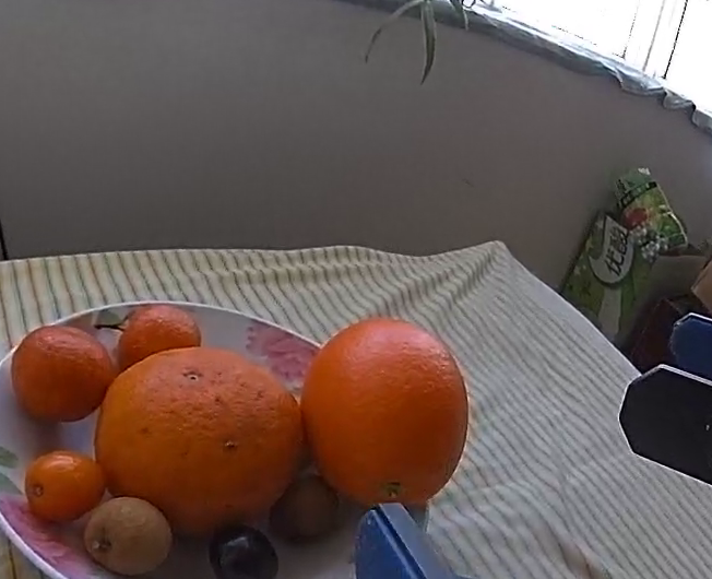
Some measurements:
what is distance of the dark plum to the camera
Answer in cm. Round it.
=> About 20 cm
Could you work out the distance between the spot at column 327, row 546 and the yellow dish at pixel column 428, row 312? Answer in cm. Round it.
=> Not in this picture
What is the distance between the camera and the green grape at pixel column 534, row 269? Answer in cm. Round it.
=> Not in view
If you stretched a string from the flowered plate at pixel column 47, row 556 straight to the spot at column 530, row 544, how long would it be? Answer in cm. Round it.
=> About 21 cm
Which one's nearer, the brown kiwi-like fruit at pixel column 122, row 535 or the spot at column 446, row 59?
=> The brown kiwi-like fruit at pixel column 122, row 535
